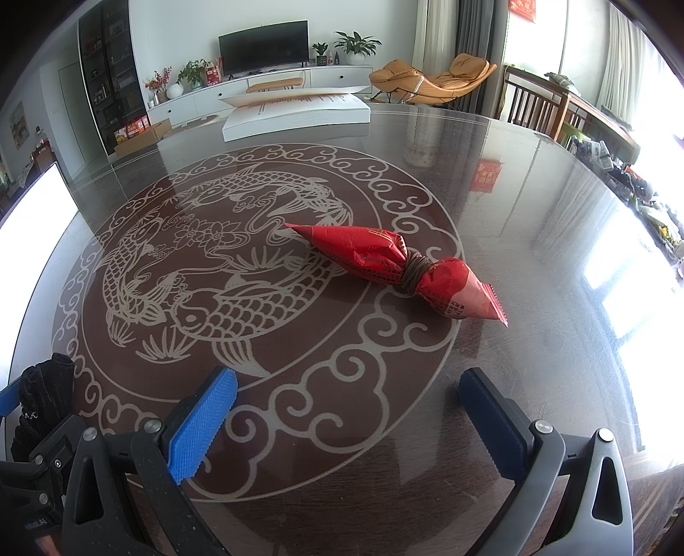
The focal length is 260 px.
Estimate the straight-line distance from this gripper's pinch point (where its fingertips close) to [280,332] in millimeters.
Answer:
38

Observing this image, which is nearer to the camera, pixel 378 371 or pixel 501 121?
pixel 378 371

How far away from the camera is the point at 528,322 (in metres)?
0.13

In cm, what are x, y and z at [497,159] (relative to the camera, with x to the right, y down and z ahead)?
(19.9, -17.5, 27.1)

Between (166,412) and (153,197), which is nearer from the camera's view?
(166,412)

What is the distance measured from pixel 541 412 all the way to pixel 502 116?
251.0cm

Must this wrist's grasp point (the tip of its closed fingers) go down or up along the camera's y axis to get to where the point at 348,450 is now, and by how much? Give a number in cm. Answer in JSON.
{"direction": "down", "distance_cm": 3.0}

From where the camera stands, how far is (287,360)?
4.81 inches

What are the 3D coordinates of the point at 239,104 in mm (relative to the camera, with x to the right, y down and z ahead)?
(-173, -306, 320)

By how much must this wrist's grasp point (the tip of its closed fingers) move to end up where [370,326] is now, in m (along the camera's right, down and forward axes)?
(0.011, -0.020, 0.004)

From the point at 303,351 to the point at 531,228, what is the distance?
214mm

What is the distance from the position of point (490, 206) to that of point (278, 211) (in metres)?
0.18

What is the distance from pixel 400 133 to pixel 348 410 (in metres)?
0.33

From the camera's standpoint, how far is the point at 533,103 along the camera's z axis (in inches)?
51.52

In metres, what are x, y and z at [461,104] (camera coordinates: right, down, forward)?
(1.076, -1.770, 1.820)

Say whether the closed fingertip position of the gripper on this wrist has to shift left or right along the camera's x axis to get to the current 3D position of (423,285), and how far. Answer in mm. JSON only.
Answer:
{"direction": "right", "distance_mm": 37}

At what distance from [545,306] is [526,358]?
0.05 metres

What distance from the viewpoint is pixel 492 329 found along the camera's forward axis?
5.15 inches

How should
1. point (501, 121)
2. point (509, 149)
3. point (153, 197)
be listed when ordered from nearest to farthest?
point (153, 197) < point (509, 149) < point (501, 121)

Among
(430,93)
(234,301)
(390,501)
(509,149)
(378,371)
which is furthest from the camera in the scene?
(430,93)

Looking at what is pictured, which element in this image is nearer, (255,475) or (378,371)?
(255,475)

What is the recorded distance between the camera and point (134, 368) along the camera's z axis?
113 millimetres

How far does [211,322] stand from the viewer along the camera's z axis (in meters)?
0.13

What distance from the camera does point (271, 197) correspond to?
7.93 inches

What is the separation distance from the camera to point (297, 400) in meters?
0.11

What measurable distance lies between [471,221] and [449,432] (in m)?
0.16

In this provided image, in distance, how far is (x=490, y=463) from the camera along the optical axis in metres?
0.09
